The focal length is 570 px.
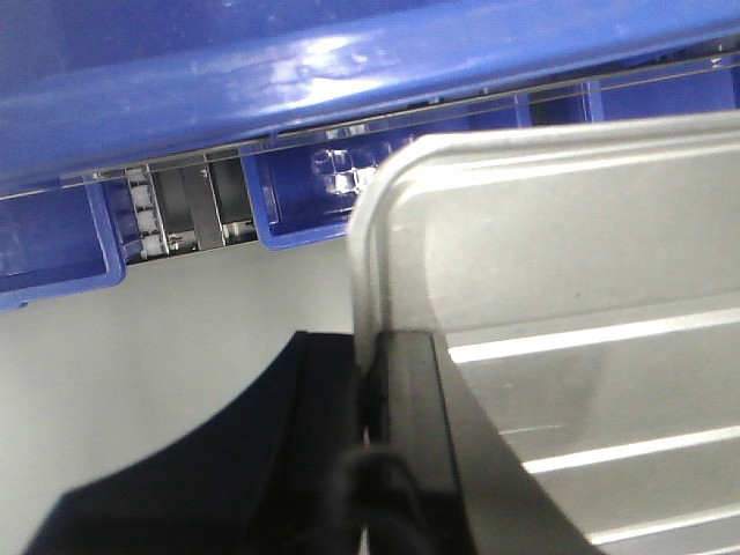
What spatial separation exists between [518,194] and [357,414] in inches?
2.73

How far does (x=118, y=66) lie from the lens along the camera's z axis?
0.111m

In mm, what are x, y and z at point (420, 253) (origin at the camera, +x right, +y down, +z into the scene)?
(15, 0, 132)

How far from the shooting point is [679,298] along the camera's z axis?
0.154 metres

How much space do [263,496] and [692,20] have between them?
0.399 feet

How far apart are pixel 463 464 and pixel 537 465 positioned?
4.25 inches

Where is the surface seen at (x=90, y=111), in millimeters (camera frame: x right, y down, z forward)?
(-51, -27, 109)

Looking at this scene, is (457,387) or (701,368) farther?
(701,368)

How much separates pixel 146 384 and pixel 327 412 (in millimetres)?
1061

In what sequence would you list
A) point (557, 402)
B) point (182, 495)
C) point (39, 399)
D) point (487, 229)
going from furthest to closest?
point (39, 399) → point (557, 402) → point (487, 229) → point (182, 495)

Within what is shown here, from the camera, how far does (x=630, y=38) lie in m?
0.116

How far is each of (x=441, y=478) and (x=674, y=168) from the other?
4.19 inches

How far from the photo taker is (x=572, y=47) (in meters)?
0.114

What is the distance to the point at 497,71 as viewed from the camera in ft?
0.376

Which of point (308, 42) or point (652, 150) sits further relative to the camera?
point (652, 150)

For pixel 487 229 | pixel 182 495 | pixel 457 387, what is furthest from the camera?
pixel 487 229

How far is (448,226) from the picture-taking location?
5.19 inches

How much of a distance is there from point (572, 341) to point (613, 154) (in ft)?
0.162

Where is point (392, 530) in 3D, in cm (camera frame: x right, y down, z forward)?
(0.4, 3.2, 6.6)

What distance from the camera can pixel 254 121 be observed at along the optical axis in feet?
0.365

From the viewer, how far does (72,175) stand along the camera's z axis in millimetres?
119

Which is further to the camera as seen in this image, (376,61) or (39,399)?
(39,399)

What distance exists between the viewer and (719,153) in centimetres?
13.8
